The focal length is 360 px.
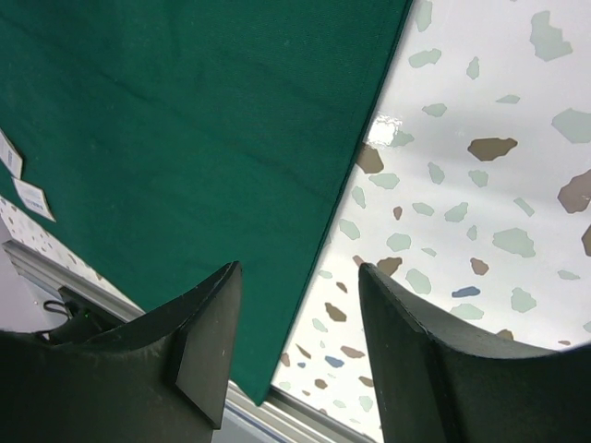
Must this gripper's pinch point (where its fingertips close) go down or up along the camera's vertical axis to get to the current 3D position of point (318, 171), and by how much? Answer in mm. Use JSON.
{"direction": "up", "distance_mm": 51}

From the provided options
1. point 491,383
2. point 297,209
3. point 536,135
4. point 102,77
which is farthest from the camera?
point 102,77

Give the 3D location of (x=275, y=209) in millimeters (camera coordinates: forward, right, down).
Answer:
(250, -19, -12)

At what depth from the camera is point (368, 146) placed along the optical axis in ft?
0.638

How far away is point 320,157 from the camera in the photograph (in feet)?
0.689

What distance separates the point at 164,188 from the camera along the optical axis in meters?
0.310

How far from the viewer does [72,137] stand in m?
0.354

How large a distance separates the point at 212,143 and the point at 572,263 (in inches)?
8.67

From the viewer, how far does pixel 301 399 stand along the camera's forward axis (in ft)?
1.197

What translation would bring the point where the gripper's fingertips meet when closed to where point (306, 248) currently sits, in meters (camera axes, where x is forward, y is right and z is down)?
(0.103, 0.004, -0.003)

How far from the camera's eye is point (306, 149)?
21.3cm

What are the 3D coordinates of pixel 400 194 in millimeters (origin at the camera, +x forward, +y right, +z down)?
(199, 53, -18)

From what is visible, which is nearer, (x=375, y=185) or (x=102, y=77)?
(x=375, y=185)

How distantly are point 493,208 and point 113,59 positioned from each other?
0.904 ft

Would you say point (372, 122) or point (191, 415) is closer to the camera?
point (191, 415)

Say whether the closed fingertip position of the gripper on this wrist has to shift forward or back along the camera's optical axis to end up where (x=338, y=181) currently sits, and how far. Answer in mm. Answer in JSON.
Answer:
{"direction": "forward", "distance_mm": 62}

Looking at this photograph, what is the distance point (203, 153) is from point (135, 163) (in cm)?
9.3

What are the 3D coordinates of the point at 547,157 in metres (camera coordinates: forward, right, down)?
(0.154, 0.105, -0.030)

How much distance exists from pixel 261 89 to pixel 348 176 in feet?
0.234

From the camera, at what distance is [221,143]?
0.248m

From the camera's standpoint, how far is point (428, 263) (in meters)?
0.210

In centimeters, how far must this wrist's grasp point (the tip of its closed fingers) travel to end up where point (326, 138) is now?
8.7

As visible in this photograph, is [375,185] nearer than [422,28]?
No

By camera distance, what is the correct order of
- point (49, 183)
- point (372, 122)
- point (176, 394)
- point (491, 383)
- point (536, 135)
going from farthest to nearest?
point (49, 183)
point (372, 122)
point (536, 135)
point (176, 394)
point (491, 383)

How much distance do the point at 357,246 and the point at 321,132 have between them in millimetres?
76

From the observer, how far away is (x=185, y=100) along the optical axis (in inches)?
9.73

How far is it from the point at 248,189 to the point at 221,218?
0.046 metres
